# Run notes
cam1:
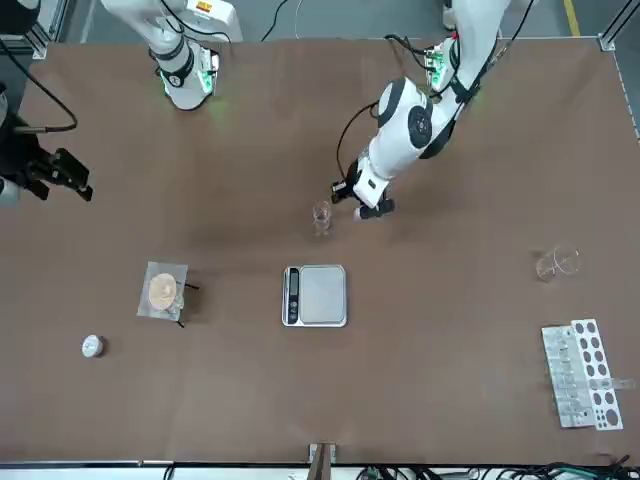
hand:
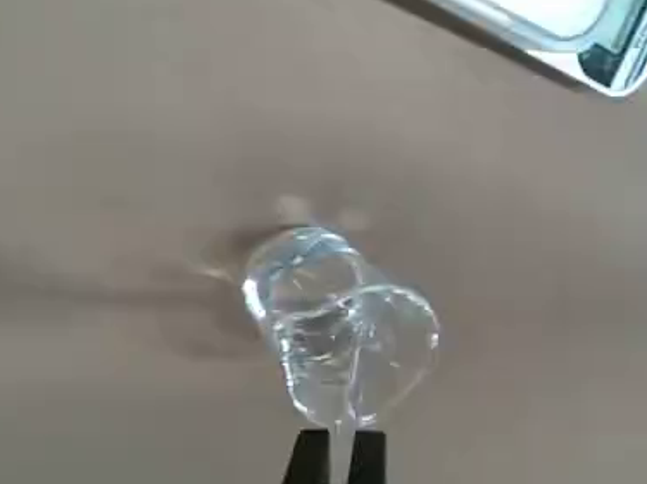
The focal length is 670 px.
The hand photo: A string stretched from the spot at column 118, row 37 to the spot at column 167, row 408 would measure 15.7 cm.
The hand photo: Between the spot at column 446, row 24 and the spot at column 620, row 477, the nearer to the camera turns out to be the spot at column 446, row 24.
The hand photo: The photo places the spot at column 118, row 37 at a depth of 23.9 cm.
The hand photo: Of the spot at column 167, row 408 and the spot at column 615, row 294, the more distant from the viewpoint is the spot at column 615, row 294.
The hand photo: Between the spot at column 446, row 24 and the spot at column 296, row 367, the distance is 16.0 cm.
